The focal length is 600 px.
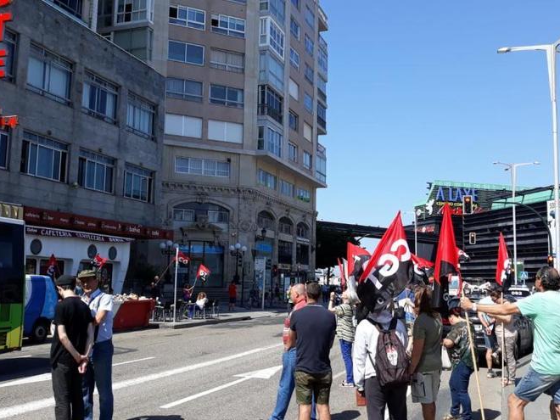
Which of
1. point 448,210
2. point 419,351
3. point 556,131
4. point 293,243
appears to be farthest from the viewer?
point 293,243

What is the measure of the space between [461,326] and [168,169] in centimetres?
3862

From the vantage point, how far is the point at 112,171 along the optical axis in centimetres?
3231

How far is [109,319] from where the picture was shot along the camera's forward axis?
279 inches

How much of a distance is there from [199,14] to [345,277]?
35221 mm

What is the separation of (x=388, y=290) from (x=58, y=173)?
82.5 feet

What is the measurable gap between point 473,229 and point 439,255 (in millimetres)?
55740

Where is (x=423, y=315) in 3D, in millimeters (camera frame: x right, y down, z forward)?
(1513, 1107, 6239)

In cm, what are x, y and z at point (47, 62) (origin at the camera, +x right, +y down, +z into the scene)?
(-1046, -664, 2756)

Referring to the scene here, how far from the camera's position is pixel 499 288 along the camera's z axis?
10.5 metres

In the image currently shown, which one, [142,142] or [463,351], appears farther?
[142,142]

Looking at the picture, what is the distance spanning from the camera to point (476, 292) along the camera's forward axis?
2084cm

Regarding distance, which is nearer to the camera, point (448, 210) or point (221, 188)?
point (448, 210)

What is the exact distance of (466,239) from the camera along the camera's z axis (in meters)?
61.3

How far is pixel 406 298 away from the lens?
11576 millimetres

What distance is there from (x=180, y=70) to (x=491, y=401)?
3998 cm

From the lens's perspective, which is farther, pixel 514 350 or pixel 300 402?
pixel 514 350

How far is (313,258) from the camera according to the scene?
2287 inches

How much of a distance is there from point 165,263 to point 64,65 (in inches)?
658

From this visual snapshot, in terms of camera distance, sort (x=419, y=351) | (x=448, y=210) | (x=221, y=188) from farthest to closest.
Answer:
(x=221, y=188) → (x=448, y=210) → (x=419, y=351)

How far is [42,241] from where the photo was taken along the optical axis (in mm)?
25203

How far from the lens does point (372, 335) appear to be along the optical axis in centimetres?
581

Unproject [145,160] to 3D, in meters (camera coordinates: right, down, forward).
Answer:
(-7.72, -2.83, 34.94)
